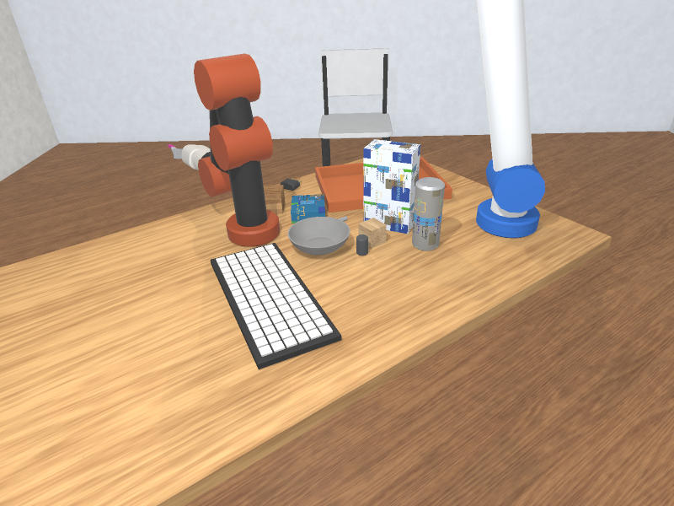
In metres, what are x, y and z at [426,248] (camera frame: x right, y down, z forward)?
(0.173, -0.009, 0.901)

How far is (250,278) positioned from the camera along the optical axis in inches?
32.34

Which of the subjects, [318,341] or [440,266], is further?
[440,266]

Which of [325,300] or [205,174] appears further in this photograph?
[205,174]

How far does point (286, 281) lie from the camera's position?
32.07 inches

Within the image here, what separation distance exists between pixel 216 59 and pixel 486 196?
0.663 meters

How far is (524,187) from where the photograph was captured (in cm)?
88.5

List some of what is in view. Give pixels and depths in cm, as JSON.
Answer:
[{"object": "bowl", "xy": [318, 234], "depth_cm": 96.0}, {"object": "box", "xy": [307, 207], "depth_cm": 102.1}, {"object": "cylinder", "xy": [361, 244], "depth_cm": 88.6}]

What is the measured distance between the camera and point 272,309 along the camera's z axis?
74.7 centimetres

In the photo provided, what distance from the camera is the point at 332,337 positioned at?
0.693 meters

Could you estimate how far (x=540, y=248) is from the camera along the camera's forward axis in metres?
0.903

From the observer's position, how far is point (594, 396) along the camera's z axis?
5.418 feet

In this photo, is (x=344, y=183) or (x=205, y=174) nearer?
(x=205, y=174)

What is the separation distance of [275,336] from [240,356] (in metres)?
0.057

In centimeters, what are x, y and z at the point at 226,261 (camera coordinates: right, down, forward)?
(-20.5, 1.6, 86.8)

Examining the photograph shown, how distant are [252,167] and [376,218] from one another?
0.898ft

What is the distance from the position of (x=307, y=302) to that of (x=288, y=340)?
0.297 feet

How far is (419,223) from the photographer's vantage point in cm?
87.9
